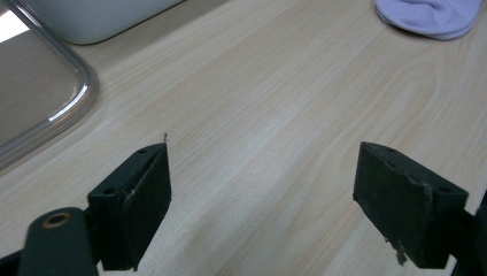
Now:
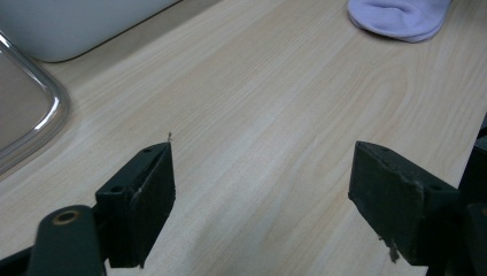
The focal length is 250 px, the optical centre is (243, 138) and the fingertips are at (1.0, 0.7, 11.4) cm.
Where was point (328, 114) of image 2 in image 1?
[354, 108]
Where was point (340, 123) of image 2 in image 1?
[367, 117]
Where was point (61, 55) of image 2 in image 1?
[90, 38]
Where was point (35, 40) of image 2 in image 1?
[66, 22]
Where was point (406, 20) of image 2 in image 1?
[436, 17]
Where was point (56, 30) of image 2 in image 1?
[88, 12]
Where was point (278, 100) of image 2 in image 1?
[304, 91]
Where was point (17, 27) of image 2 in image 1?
[51, 8]
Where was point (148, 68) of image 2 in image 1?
[175, 54]
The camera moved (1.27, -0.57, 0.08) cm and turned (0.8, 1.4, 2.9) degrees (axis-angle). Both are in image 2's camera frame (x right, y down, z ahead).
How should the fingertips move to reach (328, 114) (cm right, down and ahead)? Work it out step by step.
Same point in image 1: (354, 108)
Lens distortion: small
With the camera's turn undone = (354, 108) rotated by (-0.8, -1.4, -2.9) degrees = (345, 106)
Parallax in x = 345 - 328 = 17 px
Pixels from centre = 345 - 243 = 102 px
Depth = (focal length * move right - pixels from centre * move ahead) / parallax = (250 * 1.27 - 102 * 0.08) / 17 = (317.5 - 8.16) / 17 = 309.34 / 17 = 18.2 cm
Right of the camera = (x - centre x) * depth / focal length = (328 - 243) * 18.2 / 250 = 6.2 cm
Down from the camera = (y - centre y) * depth / focal length = (114 - 138) * 18.2 / 250 = -1.7 cm
Offset = (right, down, depth) - fingertips = (6.2, -1.7, 18.2) - (1.0, 0.7, 11.4) = (5.2, -2.4, 6.8) cm
Would the fingertips close on that exact spot? no
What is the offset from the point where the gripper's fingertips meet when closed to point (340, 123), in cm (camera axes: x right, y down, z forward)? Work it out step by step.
Same point in image 1: (367, 117)
Lens distortion: small
With the camera's turn undone = (367, 117) rotated by (-0.8, -1.4, -2.9) degrees = (358, 115)
Parallax in x = 358 - 340 = 18 px
Pixels from centre = 358 - 243 = 115 px
Depth = (focal length * move right - pixels from centre * move ahead) / parallax = (250 * 1.27 - 115 * 0.08) / 18 = (317.5 - 9.2) / 18 = 308.3 / 18 = 17.1 cm
Right of the camera = (x - centre x) * depth / focal length = (340 - 243) * 17.1 / 250 = 6.6 cm
Down from the camera = (y - centre y) * depth / focal length = (123 - 138) * 17.1 / 250 = -1.0 cm
Offset = (right, down, depth) - fingertips = (6.6, -1.0, 17.1) - (1.0, 0.7, 11.4) = (5.6, -1.7, 5.7) cm
Would the fingertips close on that exact spot? no
